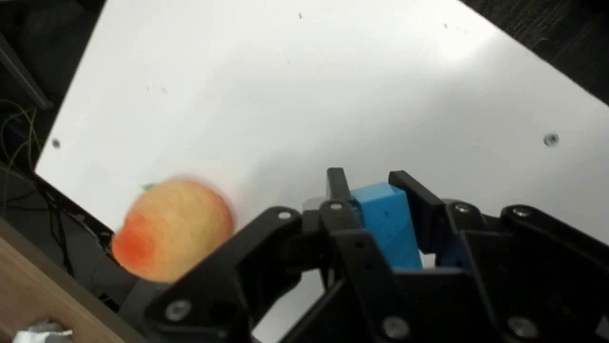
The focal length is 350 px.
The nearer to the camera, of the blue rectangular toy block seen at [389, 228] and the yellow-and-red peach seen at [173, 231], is the blue rectangular toy block.
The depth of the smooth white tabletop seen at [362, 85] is 9.3 inches.
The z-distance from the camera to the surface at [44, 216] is 51.2 inches.
